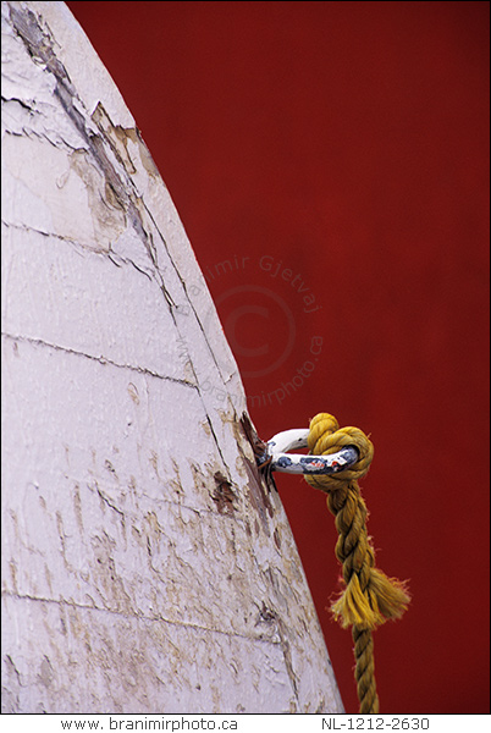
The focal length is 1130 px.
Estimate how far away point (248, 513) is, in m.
0.766
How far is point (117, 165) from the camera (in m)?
0.736
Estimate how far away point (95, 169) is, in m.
0.725
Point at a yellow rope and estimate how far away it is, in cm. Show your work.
Position in the image: (356, 552)
Edges: (331, 415), (378, 711)
Size in pixels = √((378 − 331)² + (711 − 415)²) = 300 px
Physical size ≈ 21.0 cm
Depth = focal length × physical size / size in pixels = 1130 × 21.0 / 300 = 79.1 cm
